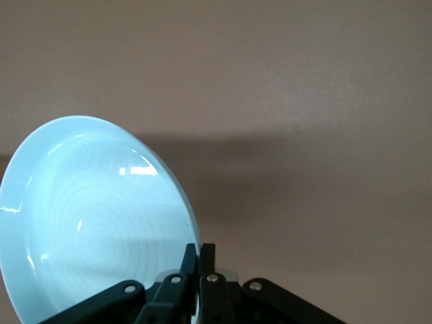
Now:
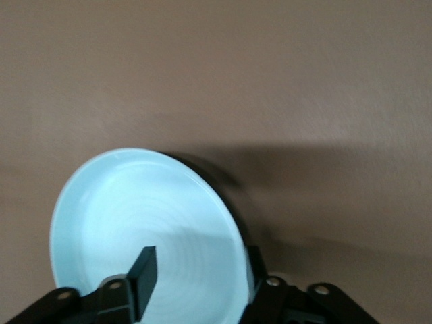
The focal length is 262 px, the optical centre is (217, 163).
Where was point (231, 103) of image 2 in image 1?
[241, 102]
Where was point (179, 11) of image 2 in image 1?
[202, 46]
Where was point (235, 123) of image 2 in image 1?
[244, 114]
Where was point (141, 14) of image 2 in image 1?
[175, 47]
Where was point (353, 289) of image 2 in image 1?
[316, 197]
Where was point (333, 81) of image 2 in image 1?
[297, 87]
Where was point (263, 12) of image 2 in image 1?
[256, 48]
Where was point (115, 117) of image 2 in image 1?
[162, 115]
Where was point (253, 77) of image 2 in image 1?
[253, 86]
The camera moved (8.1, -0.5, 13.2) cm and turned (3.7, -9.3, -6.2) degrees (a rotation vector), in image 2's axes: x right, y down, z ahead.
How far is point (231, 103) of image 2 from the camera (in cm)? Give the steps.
Match in image 1: (241, 102)
Lens distortion: small
Without the rotation = (241, 102) rotated by (-3.7, 9.3, 6.2) degrees = (290, 123)
Disparity in x = 290 - 231 = 59 px
Pixels from centre = 290 - 217 = 73 px
Depth = (focal length × move right - pixels from centre × move ahead) / disparity = (262 × 8.1 - 73 × 13.2) / 59 = (2122.2 - 963.6) / 59 = 1158.6 / 59 = 19.6 cm
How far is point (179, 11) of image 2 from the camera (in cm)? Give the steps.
Match in image 1: (202, 46)
Lens distortion: small
Without the rotation = (202, 46) rotated by (-3.7, 9.3, 6.2) degrees = (256, 66)
Disparity in x = 256 - 179 = 77 px
Pixels from centre = 256 - 217 = 39 px
Depth = (focal length × move right - pixels from centre × move ahead) / disparity = (262 × 8.1 - 39 × 13.2) / 77 = (2122.2 - 514.8) / 77 = 1607.4 / 77 = 20.9 cm
